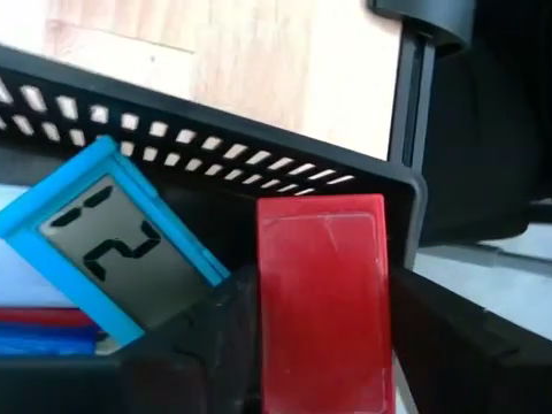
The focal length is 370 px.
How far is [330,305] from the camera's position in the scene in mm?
90

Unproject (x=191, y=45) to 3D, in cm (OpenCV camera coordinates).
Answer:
(-3.0, -5.8, 13.4)

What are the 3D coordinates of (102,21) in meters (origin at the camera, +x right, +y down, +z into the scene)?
(-0.057, -0.061, 0.123)

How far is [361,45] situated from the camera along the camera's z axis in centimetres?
16.1

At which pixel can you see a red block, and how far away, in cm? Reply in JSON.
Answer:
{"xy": [323, 301], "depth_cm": 9.0}

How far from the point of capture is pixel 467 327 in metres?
0.067

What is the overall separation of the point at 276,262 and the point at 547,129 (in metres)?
0.446

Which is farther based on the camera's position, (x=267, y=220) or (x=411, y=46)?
(x=411, y=46)

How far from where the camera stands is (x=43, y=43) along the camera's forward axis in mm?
117

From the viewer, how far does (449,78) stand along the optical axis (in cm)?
38.1

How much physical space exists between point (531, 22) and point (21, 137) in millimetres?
463

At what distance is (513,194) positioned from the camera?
1.418 feet

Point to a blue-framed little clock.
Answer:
(106,240)

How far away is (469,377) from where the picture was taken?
0.207ft

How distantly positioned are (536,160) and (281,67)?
40.2cm

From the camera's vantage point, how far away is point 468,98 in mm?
388

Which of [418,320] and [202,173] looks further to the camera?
[202,173]

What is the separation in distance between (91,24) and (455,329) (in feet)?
0.446

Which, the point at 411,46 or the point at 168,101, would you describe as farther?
the point at 411,46
